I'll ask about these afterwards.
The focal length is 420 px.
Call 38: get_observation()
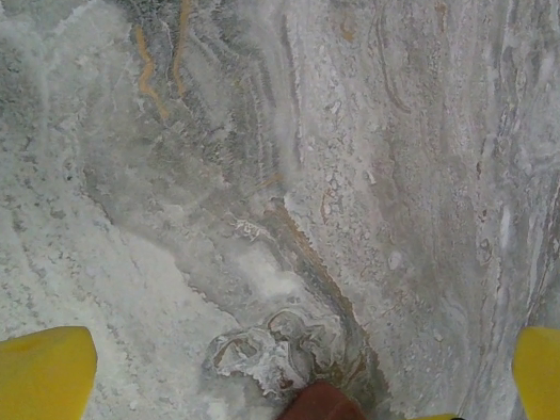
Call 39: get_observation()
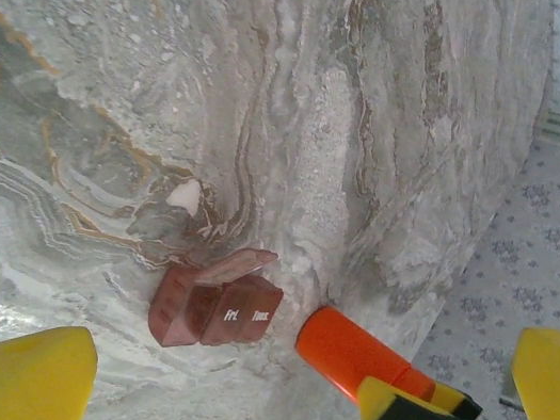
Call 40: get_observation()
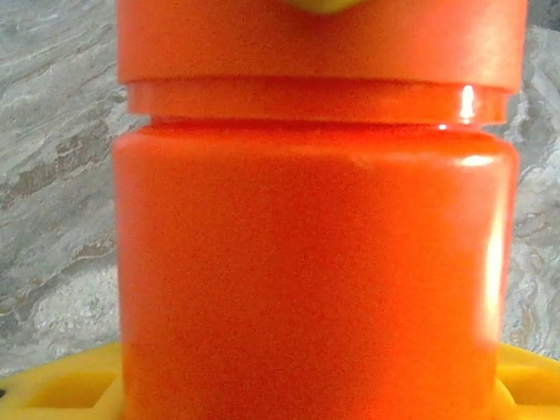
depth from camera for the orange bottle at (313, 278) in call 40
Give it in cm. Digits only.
4.8

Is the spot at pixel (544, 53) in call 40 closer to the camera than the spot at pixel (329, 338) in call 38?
no

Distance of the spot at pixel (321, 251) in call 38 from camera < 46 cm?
yes

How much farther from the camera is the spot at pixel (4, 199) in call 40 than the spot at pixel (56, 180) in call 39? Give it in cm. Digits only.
18.5

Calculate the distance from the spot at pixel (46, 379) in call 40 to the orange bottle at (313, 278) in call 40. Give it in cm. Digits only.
5.0

